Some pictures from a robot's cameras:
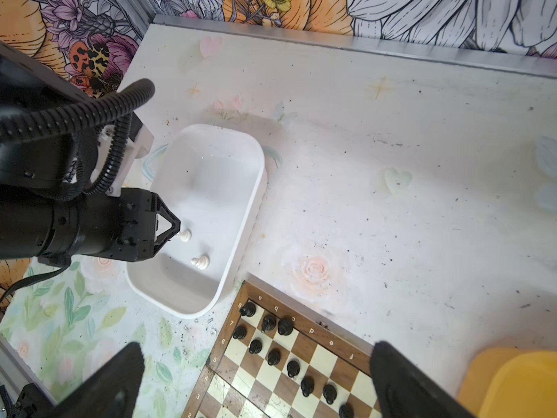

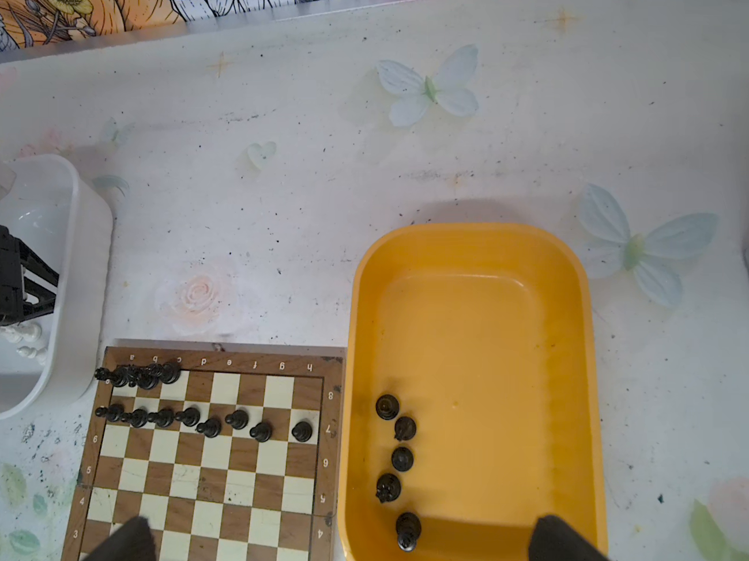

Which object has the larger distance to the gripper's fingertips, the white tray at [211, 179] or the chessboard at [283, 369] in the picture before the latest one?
white tray

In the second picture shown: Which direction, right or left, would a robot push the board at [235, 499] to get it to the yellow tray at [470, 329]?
right

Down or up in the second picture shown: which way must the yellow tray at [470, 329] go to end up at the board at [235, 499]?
down

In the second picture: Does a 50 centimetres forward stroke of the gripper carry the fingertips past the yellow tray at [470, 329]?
Yes.

